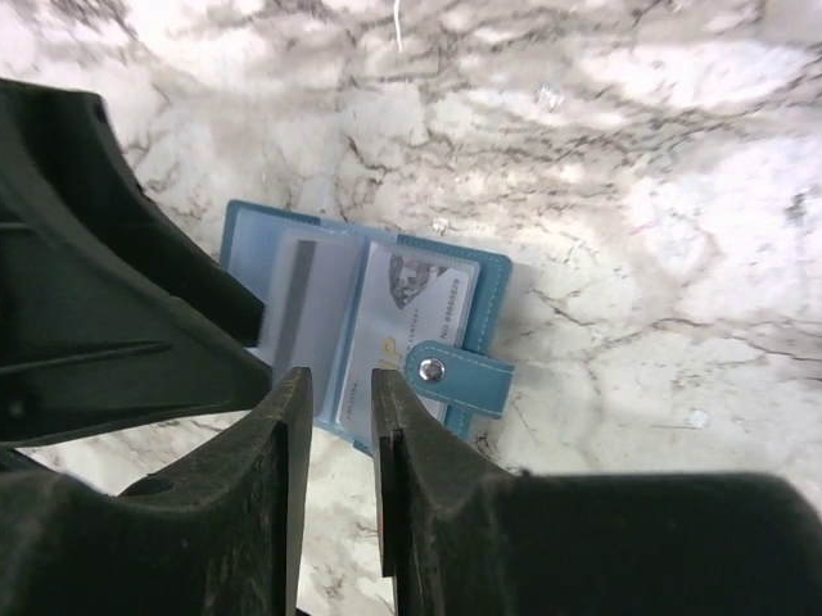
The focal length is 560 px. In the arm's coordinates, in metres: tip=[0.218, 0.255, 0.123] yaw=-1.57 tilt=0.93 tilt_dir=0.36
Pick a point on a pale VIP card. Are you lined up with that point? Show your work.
Pale VIP card: at (419, 282)
Where the gripper would land if lowered straight down: (433, 353)
Error right in the picture ≈ -0.011 m
Error up in the picture ≈ 0.029 m
Picture right, in the arm's axes = (cos(yaw), sin(yaw)) = (cos(-1.57), sin(-1.57)) = (0.001, -1.000)
Picture up, in the arm's axes = (-sin(yaw), cos(yaw)) = (1.000, 0.001)
Move = error right × picture right + error up × picture up = -0.011 × (0.001, -1.000) + 0.029 × (1.000, 0.001) = (0.029, 0.011) m
New position = tip + move = (0.218, 0.255) + (0.029, 0.011) = (0.247, 0.266) m
Distance to move = √(0.029² + 0.011²) = 0.031 m
Lined up (within 0.02 m)? 0.031 ≥ 0.02, so no
